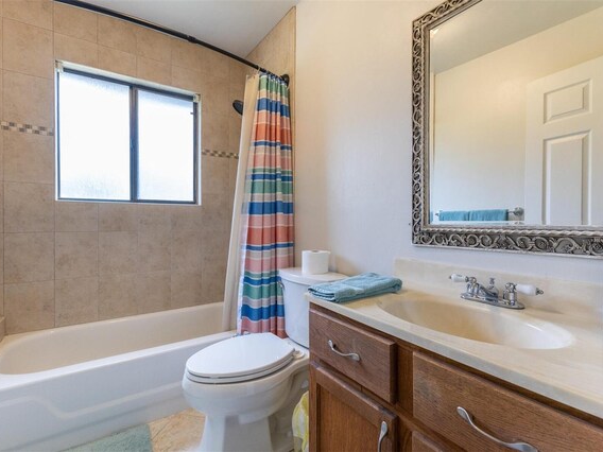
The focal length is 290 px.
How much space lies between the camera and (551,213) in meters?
0.83

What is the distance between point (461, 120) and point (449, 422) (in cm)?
96

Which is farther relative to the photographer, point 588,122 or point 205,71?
point 205,71

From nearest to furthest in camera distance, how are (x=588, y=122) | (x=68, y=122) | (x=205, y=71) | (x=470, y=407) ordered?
1. (x=470, y=407)
2. (x=588, y=122)
3. (x=68, y=122)
4. (x=205, y=71)

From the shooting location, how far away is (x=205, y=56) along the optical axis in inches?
91.4

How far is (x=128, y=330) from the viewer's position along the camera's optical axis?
6.55 feet

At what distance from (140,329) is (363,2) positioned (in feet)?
7.96

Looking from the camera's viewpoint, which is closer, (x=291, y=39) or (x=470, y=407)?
(x=470, y=407)

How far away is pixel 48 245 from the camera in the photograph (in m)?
1.79

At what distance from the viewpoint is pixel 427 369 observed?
2.04 feet

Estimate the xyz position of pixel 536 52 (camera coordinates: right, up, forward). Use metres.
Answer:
(0.71, 0.52, 0.87)

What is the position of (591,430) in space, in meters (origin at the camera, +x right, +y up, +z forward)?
(0.41, -0.29, 0.40)

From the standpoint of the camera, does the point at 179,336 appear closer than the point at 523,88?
No

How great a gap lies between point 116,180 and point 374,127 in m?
1.85

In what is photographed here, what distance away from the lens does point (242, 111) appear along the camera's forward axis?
183 centimetres

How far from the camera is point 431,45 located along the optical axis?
3.65ft

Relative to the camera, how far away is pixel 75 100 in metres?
1.93

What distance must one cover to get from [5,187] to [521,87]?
2567 millimetres

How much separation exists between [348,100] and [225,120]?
1.34 meters

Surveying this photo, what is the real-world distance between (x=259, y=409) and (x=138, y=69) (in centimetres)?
233

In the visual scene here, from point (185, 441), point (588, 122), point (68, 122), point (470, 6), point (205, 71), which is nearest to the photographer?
point (588, 122)

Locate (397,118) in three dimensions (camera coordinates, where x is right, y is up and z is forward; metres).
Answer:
(0.41, 0.46, 1.23)

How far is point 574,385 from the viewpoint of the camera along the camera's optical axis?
1.43ft
